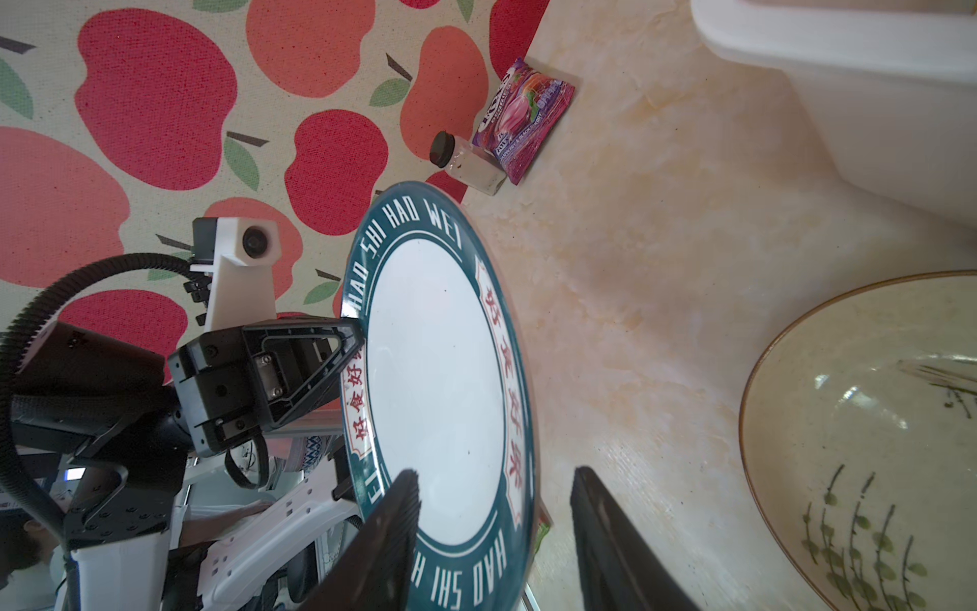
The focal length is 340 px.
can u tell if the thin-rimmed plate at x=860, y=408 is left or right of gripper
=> Right
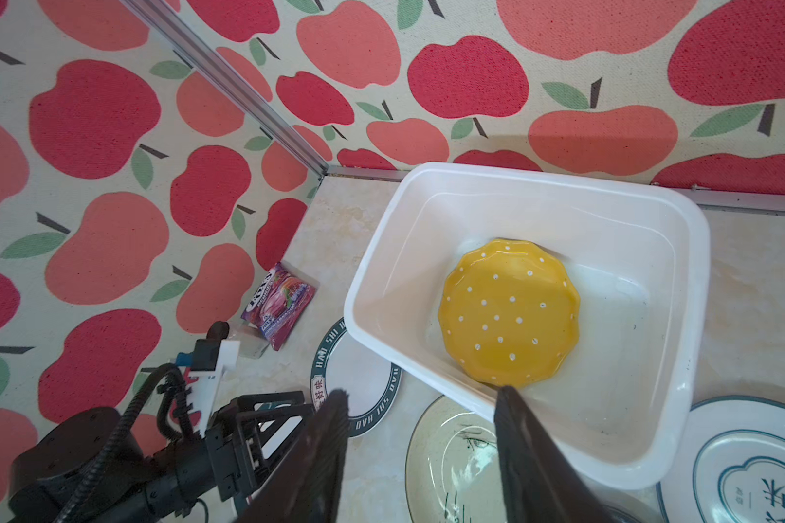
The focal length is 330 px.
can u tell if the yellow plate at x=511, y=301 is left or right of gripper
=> Right
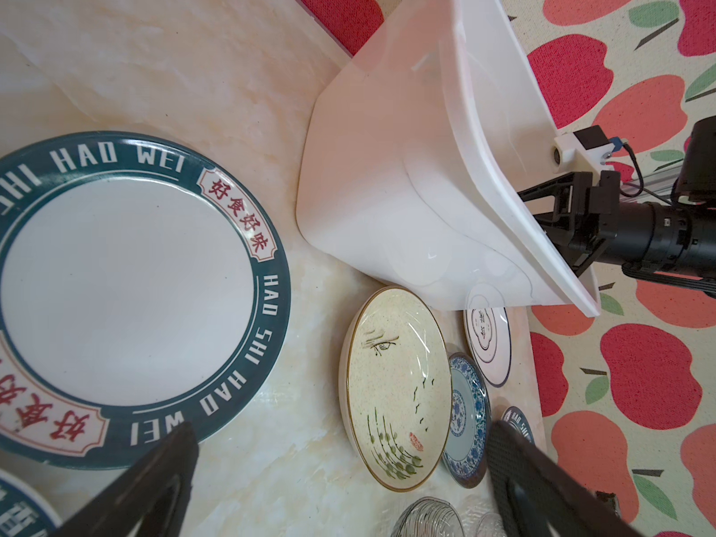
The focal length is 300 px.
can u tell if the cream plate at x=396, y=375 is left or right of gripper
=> Right
